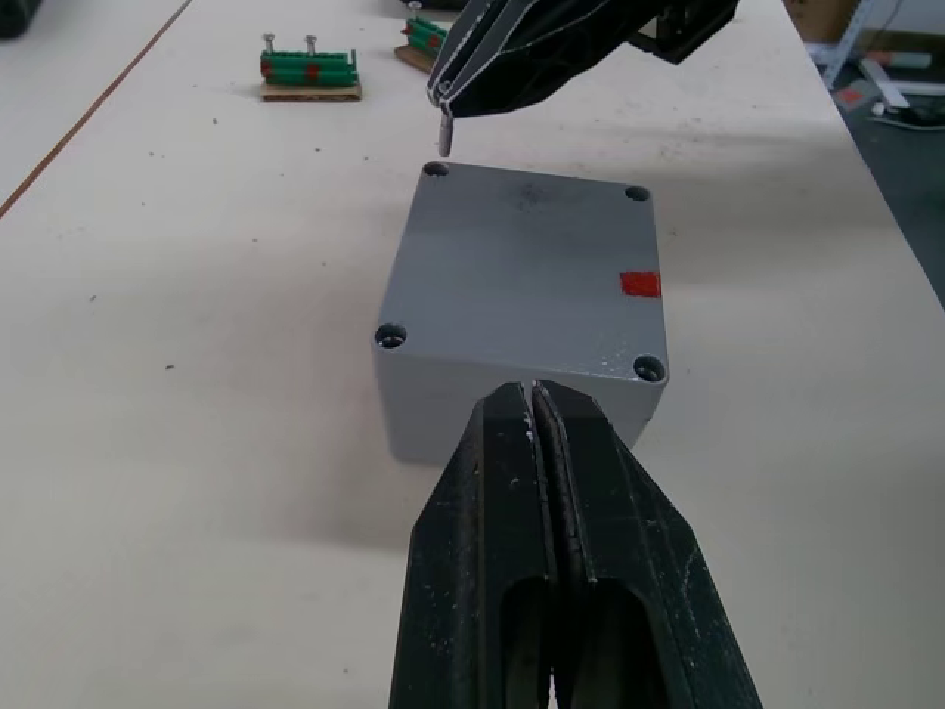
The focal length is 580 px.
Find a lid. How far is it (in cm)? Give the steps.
Position in the image: (529, 273)
Endpoints: (398, 255), (659, 288)
Size in pixels = √((659 - 398)² + (288 - 255)²) = 263 px
Physical size ≈ 6.9 cm
Distance = focal length × physical size / size in pixels = 580 × 6.9 / 263 = 15.2 cm
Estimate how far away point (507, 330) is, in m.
0.141
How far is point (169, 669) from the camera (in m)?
0.137
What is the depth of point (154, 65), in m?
0.303
